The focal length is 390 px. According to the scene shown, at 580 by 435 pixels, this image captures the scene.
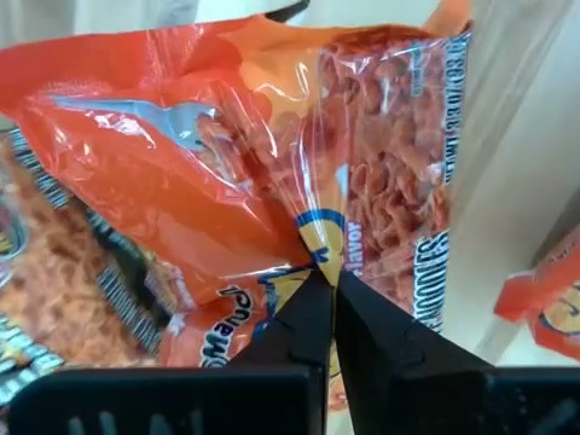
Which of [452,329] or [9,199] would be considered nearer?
[9,199]

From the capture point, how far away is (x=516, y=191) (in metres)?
0.173

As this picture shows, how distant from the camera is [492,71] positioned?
15.4 centimetres

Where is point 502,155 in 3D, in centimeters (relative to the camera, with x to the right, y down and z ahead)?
(9.1, -2.7, 16.7)

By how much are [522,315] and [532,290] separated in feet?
0.037

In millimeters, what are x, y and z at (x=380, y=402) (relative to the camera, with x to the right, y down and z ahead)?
(15, 32, 66)

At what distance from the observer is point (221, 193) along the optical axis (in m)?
0.111

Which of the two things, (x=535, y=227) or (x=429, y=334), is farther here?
(x=535, y=227)

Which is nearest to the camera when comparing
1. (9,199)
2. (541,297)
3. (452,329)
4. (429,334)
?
(429,334)

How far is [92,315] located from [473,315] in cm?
17.7

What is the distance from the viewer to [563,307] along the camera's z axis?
0.160 meters

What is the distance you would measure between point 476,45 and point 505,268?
4.12 inches

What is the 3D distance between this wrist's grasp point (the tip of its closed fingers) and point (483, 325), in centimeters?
13.4

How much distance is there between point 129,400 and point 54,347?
13.4 cm

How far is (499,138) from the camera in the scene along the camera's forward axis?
164mm

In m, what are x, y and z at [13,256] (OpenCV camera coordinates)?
(-0.096, 0.014, 0.136)

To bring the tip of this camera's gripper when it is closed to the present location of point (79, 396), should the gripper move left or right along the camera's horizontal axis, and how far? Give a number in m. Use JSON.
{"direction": "left", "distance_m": 0.031}

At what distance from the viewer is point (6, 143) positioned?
133 millimetres

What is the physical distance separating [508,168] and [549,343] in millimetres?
81

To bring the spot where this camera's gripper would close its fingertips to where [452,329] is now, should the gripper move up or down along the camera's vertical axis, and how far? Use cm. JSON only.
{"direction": "down", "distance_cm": 3.8}

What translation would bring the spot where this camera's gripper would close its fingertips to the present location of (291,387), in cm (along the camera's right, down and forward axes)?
(-1.1, -0.5, -7.5)

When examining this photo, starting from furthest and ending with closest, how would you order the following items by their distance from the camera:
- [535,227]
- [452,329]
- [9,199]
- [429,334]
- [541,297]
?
1. [452,329]
2. [535,227]
3. [541,297]
4. [9,199]
5. [429,334]

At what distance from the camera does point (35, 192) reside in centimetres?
13.6

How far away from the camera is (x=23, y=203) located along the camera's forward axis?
0.135 m

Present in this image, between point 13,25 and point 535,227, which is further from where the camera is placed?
point 535,227

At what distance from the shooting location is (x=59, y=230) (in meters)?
0.140

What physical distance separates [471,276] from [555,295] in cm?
3.8
